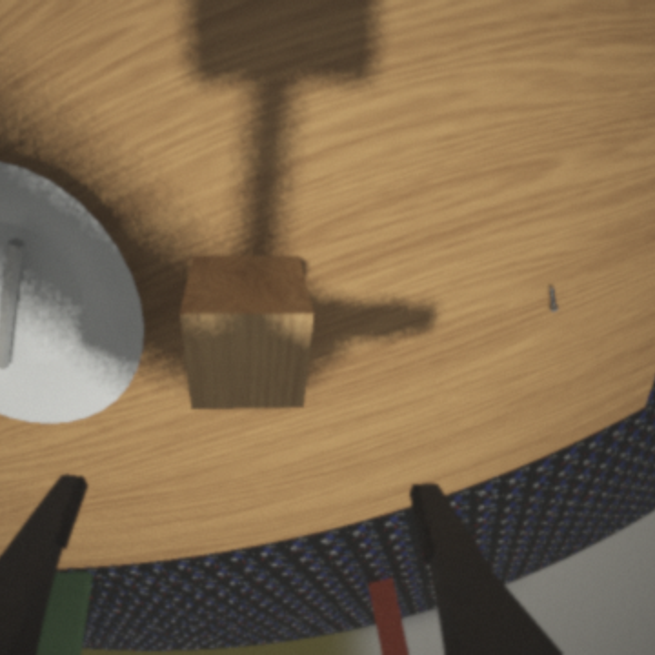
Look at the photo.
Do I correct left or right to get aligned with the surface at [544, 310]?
right
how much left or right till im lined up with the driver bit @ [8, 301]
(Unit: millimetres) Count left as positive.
121
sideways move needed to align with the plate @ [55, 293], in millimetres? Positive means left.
98
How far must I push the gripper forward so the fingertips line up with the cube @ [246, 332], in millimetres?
59
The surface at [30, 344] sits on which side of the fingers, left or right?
left
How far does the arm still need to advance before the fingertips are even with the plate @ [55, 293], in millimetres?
96
